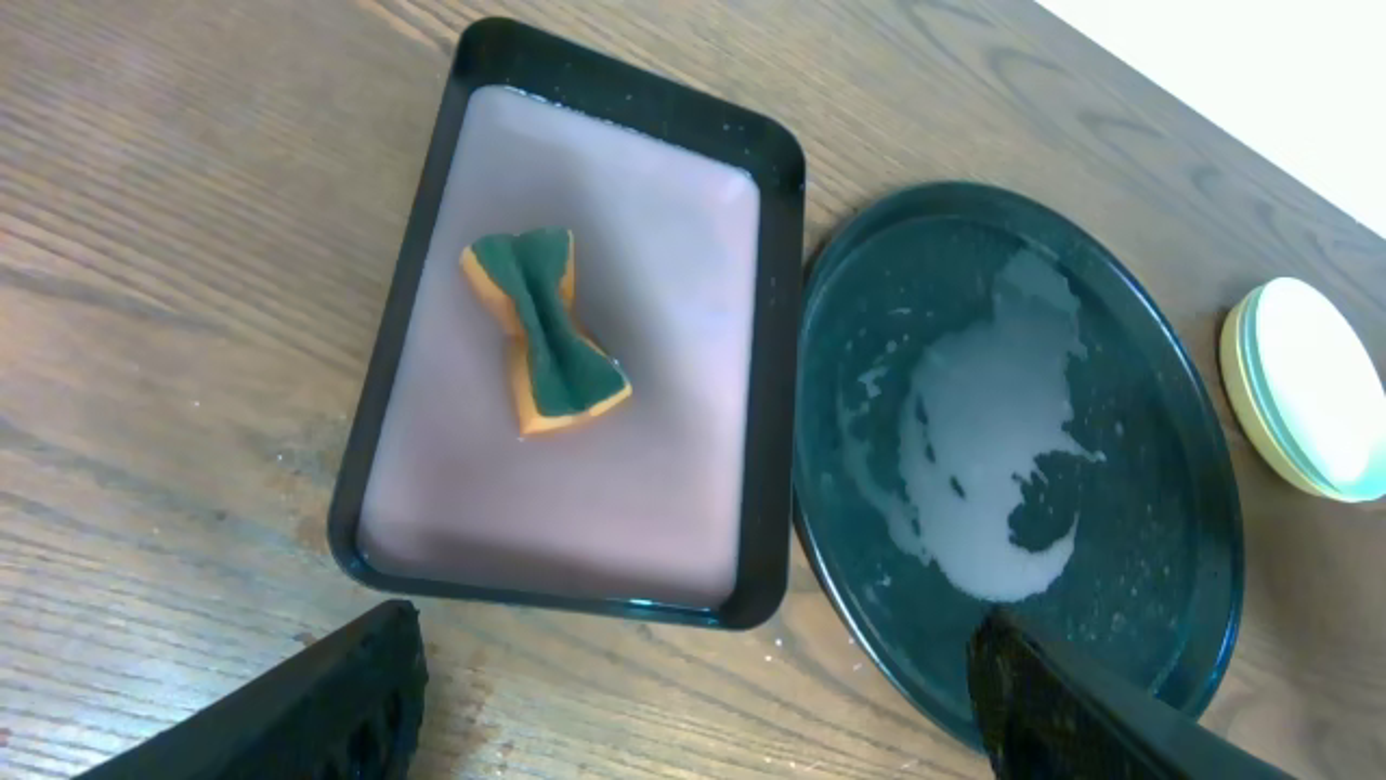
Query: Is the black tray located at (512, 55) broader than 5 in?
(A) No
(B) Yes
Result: (B)
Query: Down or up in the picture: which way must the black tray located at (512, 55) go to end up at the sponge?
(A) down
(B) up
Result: (A)
